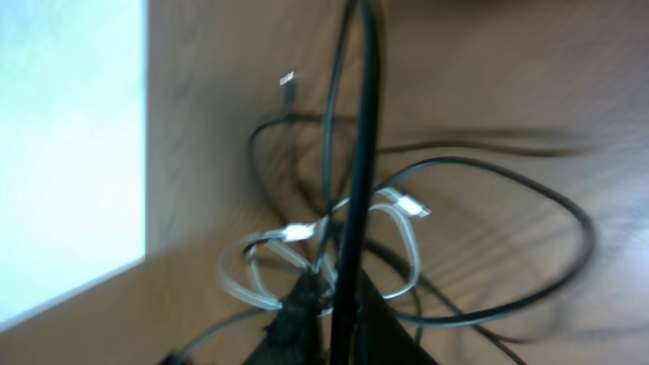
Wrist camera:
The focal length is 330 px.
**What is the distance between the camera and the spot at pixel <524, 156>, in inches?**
7.7in.

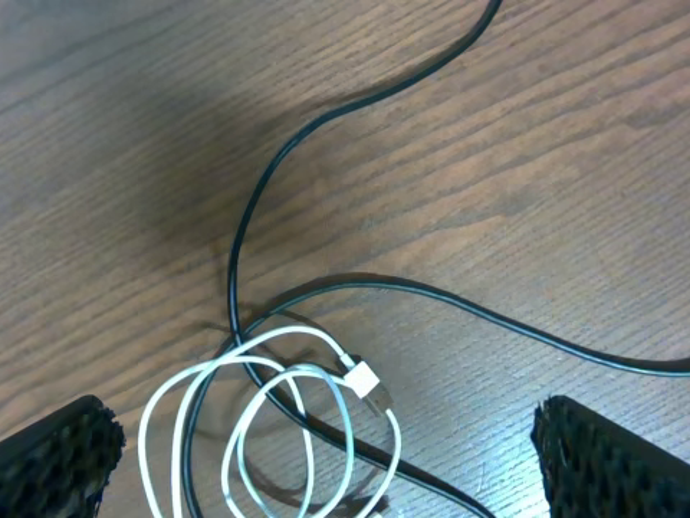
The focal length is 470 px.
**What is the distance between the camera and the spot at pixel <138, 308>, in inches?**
9.6in.

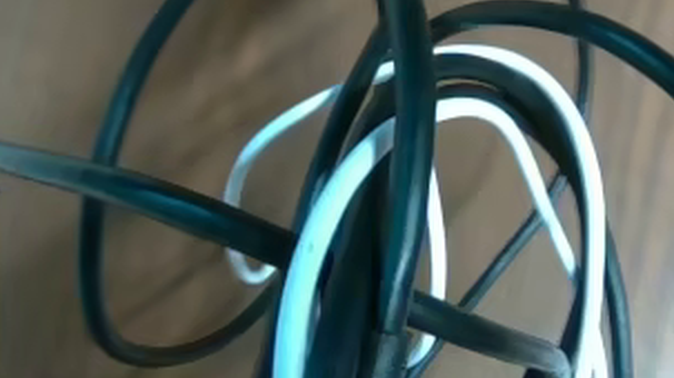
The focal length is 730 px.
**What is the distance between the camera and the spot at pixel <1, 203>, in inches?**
12.8in.

